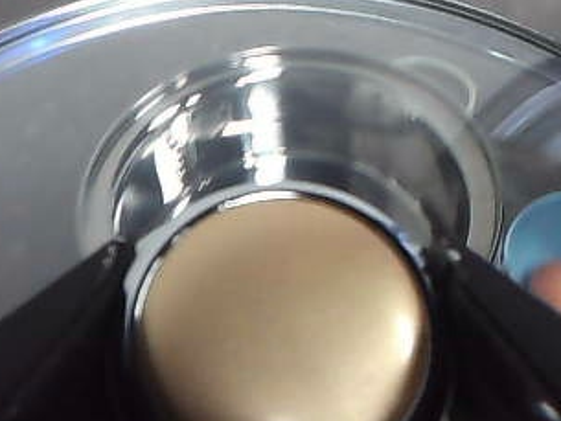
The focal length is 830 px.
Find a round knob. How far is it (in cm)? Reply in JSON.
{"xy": [286, 322], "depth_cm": 10.2}
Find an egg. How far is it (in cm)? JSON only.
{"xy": [558, 282], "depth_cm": 51.9}
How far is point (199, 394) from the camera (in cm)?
9.9
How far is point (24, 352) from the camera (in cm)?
9.2
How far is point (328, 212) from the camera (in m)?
0.112
